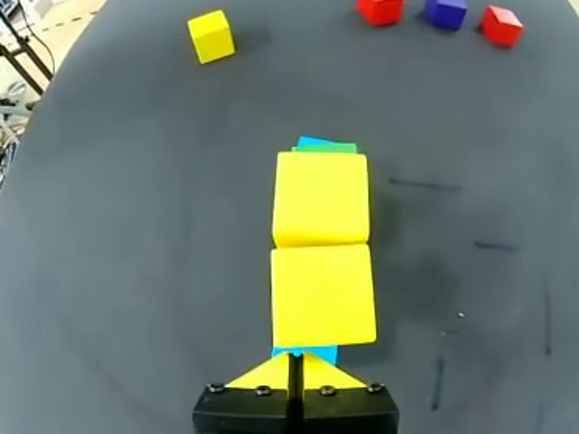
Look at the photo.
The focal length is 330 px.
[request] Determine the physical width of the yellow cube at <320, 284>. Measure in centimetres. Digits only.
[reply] 3.0
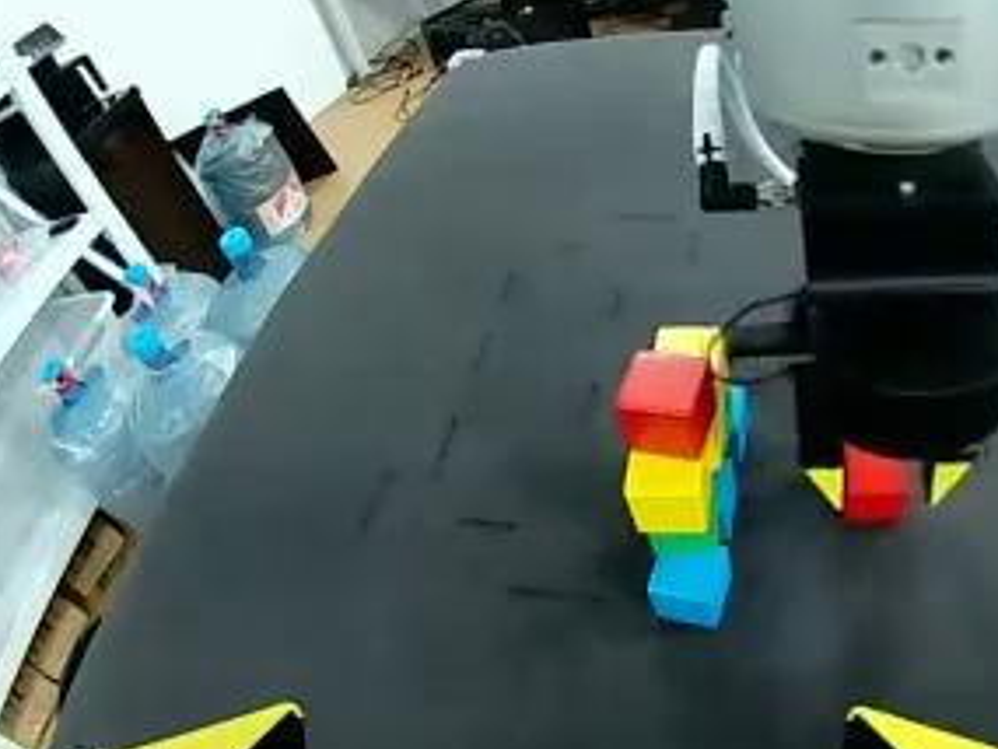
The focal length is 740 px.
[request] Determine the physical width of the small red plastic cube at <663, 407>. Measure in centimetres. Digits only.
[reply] 3.6
